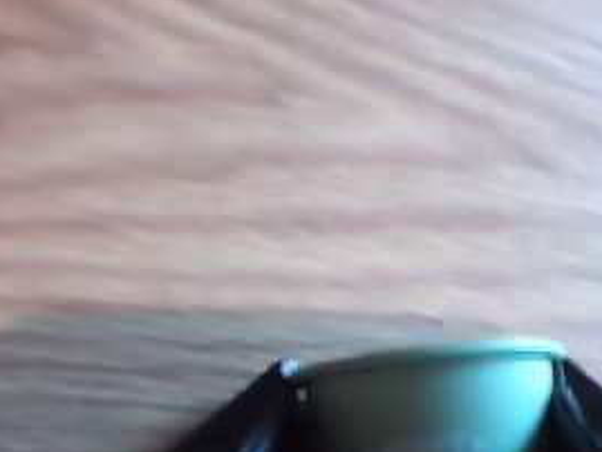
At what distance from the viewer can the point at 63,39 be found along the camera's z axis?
14.7 cm

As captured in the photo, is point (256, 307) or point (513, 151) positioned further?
point (513, 151)

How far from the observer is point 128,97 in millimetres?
146

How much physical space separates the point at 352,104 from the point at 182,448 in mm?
66

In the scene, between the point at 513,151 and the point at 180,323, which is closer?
the point at 180,323

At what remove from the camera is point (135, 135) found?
144 millimetres

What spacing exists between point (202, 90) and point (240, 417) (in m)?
0.054

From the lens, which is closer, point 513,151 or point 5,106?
point 5,106

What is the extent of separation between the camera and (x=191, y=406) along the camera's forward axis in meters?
0.131

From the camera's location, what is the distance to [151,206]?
5.51 inches

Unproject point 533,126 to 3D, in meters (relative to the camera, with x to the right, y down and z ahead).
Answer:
(0.038, -0.016, 0.164)

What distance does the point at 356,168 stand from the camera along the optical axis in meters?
0.151

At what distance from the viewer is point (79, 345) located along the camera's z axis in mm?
130

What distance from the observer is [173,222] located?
0.460ft

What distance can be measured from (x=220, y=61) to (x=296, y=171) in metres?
0.021

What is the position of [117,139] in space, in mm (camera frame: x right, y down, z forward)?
(-25, -12, 143)

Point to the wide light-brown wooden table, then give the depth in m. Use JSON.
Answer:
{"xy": [596, 72], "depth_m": 0.172}
